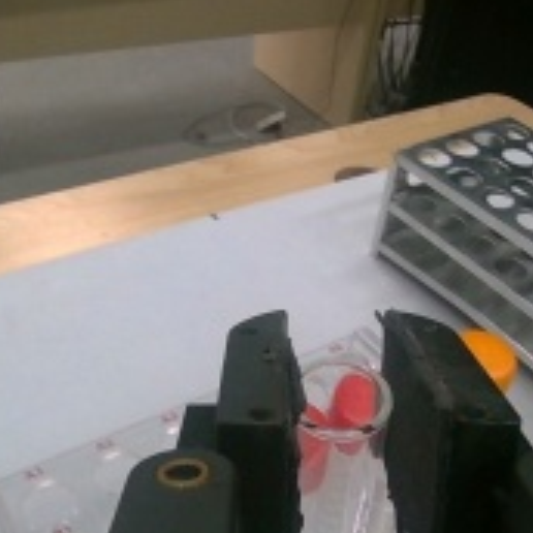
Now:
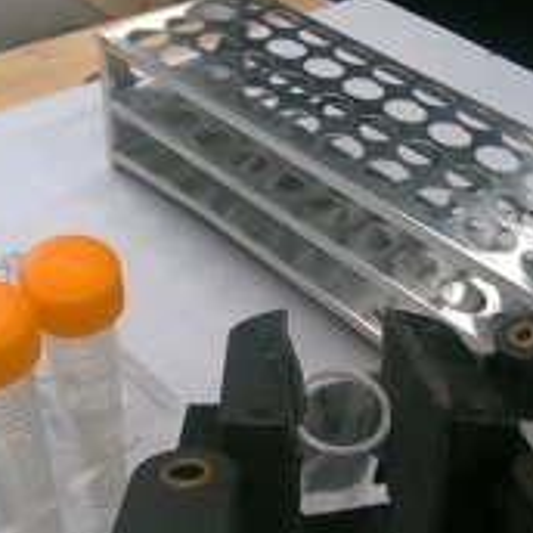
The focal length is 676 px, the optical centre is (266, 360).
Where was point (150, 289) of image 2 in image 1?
hidden
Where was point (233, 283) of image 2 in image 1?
hidden
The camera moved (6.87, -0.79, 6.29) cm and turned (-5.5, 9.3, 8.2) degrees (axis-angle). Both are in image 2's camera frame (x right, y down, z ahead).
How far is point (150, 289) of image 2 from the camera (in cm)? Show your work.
Match in image 1: hidden, so can't triangulate
Depth ≈ 30.8 cm
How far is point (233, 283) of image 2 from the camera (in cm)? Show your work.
Match in image 1: hidden, so can't triangulate
Depth ≈ 31.8 cm
